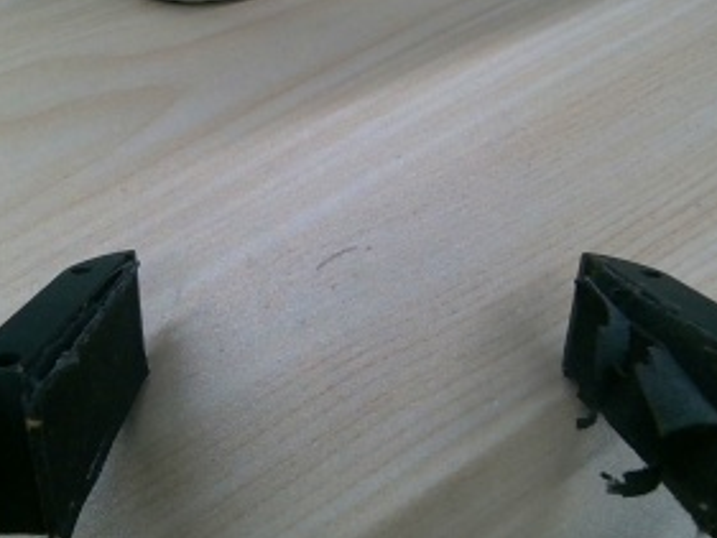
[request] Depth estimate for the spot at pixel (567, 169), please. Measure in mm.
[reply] 129
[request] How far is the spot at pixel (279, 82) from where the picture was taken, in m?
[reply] 0.135
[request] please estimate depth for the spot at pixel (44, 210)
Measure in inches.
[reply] 4.5
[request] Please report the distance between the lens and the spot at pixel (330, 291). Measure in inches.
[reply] 4.3
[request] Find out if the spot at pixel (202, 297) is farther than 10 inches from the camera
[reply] no
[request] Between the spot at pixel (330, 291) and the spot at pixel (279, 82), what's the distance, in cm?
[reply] 5.8
